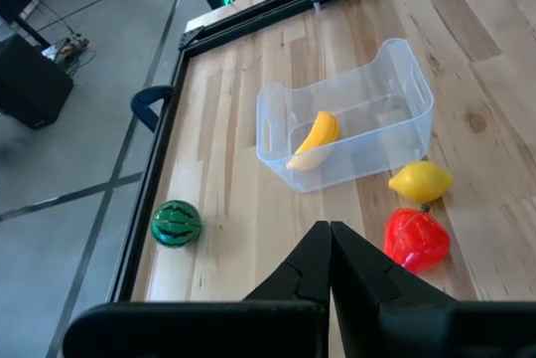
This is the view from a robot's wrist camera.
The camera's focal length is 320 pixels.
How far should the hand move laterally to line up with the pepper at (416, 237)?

The lateral move that lines the hand up with the pepper at (416, 237) is 91 millimetres right.

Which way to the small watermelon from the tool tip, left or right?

With respect to the fingers, the small watermelon is located on the left.

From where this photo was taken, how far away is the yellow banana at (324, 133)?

The range from the camera to the yellow banana at (324, 133) is 410 millimetres.

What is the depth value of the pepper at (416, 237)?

The pepper at (416, 237) sits 293 millimetres from the camera.

